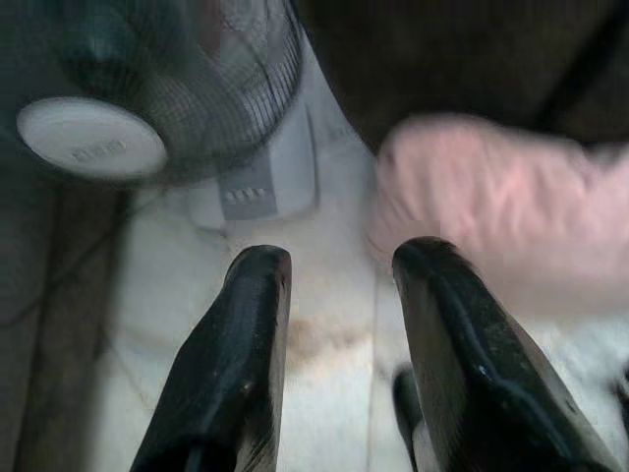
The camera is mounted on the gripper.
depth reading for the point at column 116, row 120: 0.325 m
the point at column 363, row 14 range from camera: 0.245 m
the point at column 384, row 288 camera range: 0.655 m
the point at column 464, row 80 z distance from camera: 0.316 m
